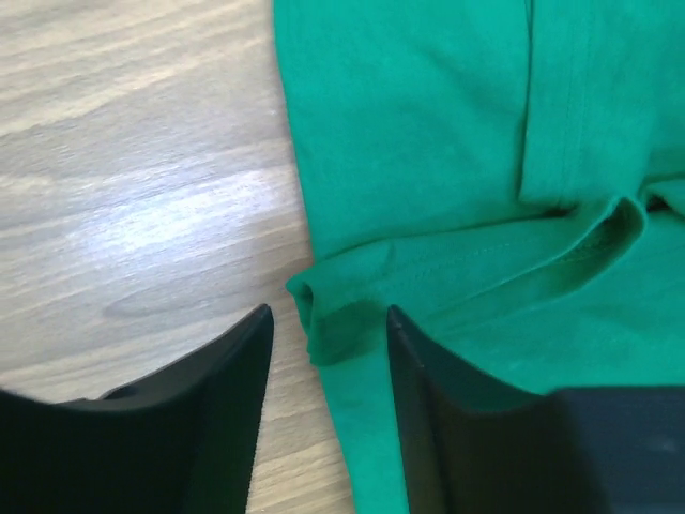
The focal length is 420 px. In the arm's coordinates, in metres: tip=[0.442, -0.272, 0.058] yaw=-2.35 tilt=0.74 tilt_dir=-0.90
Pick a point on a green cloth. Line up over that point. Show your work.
Green cloth: at (488, 145)
Spot straight below the gripper: (324, 302)
Error right in the image ≈ 0.068 m
Error up in the image ≈ 0.063 m
Image right, in the arm's axes = (cos(yaw), sin(yaw)) = (cos(-2.35), sin(-2.35)) = (-0.703, -0.711)
Image up, in the arm's axes = (-sin(yaw), cos(yaw)) = (0.711, -0.703)
Move = error right × image right + error up × image up = 0.068 × (-0.703, -0.711) + 0.063 × (0.711, -0.703) = (-0.003, -0.093) m
New position = tip + move = (0.442, -0.272) + (-0.003, -0.093) = (0.439, -0.365) m
Length of the move = √((-0.003)² + (-0.093)²) = 0.093 m
Lined up before the move (within 0.02 m)? 0.093 ≥ 0.02, so no
